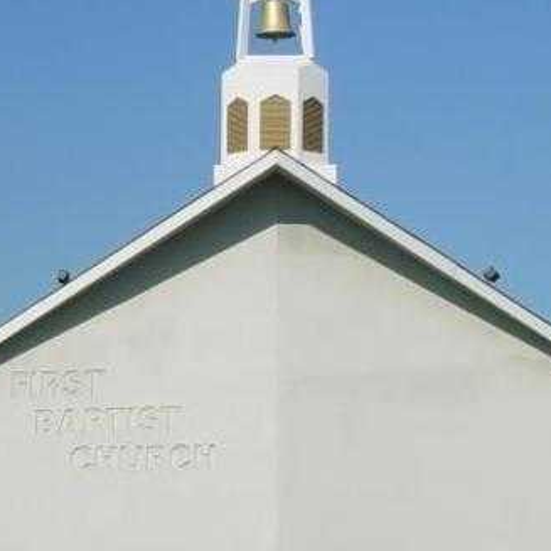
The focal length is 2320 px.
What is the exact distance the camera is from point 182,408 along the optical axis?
42831 mm

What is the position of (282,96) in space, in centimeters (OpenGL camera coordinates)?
(14, 354, -4589)

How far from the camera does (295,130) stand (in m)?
45.8

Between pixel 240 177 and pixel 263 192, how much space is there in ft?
3.10

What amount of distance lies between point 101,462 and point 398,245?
22.3ft

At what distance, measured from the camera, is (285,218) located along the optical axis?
141 ft

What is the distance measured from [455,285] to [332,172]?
14.2 feet

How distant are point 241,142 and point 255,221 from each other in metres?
3.80

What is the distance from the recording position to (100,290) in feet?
142

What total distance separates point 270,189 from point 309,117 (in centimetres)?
366

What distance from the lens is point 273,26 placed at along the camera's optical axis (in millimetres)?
46491

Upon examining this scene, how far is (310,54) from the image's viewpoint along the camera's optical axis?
46663 millimetres

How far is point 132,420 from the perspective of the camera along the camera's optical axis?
141ft

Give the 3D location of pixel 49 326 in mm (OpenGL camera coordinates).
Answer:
(-4224, -945, -43414)

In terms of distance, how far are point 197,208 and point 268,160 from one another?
1.55 meters

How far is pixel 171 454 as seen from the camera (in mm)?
42716

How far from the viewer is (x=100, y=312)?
142 ft

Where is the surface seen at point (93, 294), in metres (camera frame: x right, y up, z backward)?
(-3.39, -0.35, -43.27)
